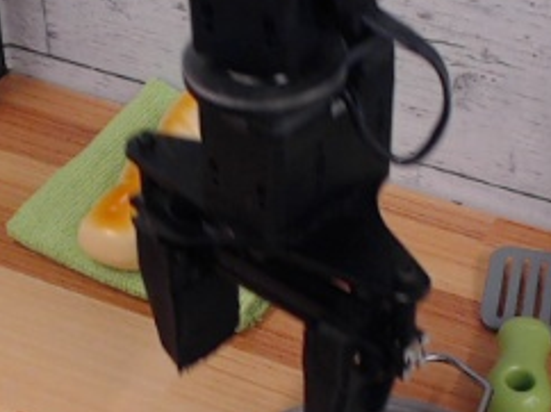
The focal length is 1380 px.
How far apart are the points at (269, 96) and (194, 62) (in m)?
0.024
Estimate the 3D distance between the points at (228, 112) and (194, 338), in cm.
9.4
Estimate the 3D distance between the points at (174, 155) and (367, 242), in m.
0.066
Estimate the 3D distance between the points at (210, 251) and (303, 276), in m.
0.030
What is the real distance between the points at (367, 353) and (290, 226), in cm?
3.8
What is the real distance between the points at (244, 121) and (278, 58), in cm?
2.1
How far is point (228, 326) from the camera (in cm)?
42.4
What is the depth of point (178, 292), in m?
0.397
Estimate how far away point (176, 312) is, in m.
0.401
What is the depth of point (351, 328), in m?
0.348
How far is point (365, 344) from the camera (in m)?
0.353
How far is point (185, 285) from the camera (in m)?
0.398
